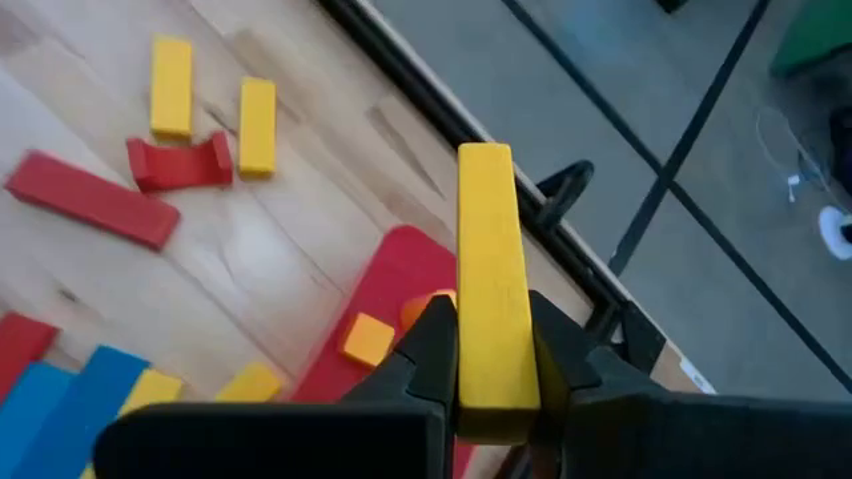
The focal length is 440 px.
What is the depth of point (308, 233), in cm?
34.5
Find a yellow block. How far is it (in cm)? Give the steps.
Pixel: (491, 268)
Opposite edges: (457, 294), (527, 292)
Apparent size = sqrt((527 - 457)**2 + (294 - 292)**2) = 70 px
Physical size ~ 1.5 cm
Distance = focal length * physical size / apparent size = 440 * 1.5 / 70 = 9.4 cm
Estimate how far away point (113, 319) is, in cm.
27.8
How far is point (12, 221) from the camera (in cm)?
26.8
